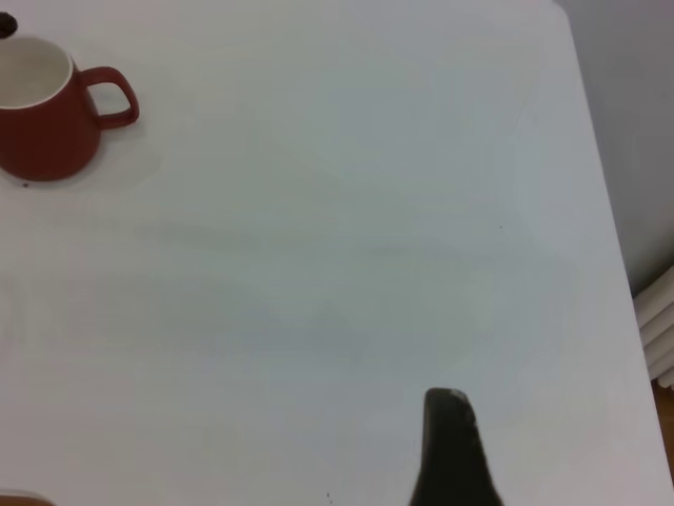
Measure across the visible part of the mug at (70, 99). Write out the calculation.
Physical size: about 10.2 cm
Opposite edges: (70, 56), (70, 176)
Apparent size = 176 - 56 = 120 px
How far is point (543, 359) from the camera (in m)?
0.505
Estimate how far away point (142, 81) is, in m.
0.610
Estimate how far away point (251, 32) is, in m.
0.657
